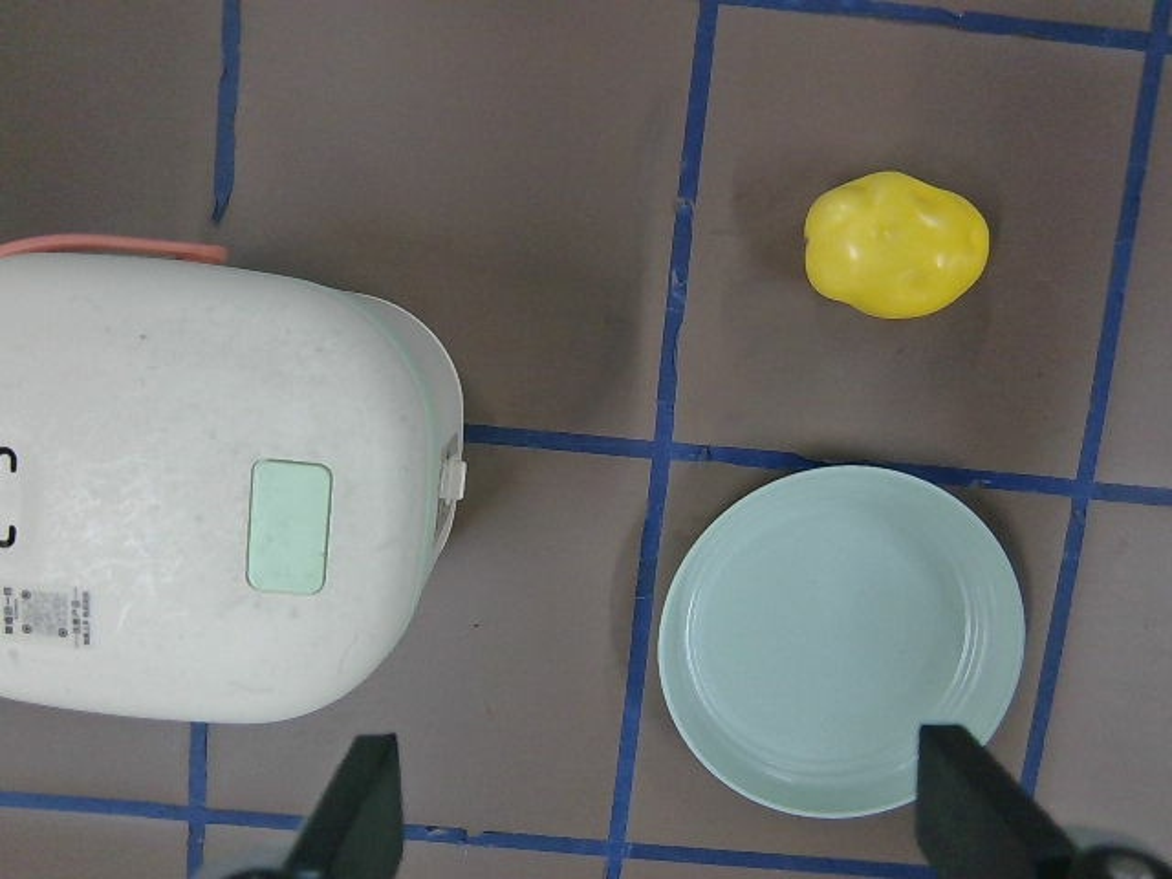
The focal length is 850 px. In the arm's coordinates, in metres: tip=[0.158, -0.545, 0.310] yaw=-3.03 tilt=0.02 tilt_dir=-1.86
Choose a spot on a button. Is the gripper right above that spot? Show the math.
Button: pixel (290, 489)
Spot straight below the gripper: (610, 500)
Error right in the picture ≈ -0.111 m
Error up in the picture ≈ 0.034 m
Picture right, in the arm's axes = (cos(yaw), sin(yaw)) = (cos(-3.03), sin(-3.03)) = (-0.994, -0.111)
Picture up, in the arm's axes = (-sin(yaw), cos(yaw)) = (0.111, -0.994)
Move = error right × picture right + error up × picture up = -0.111 × (-0.994, -0.111) + 0.034 × (0.111, -0.994) = (0.114, -0.021) m
Target = tip + move = (0.158, -0.545) + (0.114, -0.021) = (0.272, -0.566) m
Distance to move = √(0.114² + (-0.021)²) = 0.116 m
Lined up (within 0.02 m)? 0.116 ≥ 0.02, so no
